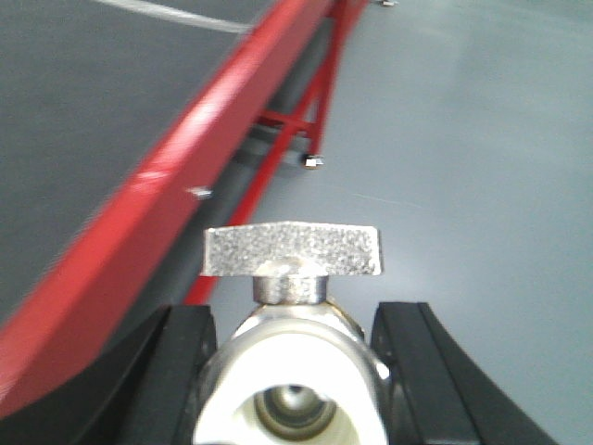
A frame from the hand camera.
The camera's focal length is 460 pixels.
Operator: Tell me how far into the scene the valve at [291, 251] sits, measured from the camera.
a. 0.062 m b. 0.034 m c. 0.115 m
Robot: c
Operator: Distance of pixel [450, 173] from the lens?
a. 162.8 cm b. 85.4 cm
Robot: a
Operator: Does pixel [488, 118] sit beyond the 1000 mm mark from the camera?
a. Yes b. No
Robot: a
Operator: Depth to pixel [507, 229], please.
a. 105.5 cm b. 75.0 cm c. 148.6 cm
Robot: c
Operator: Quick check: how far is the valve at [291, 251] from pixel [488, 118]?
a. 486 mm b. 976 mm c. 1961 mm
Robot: c
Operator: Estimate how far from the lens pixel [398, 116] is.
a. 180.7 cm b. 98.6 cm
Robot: a
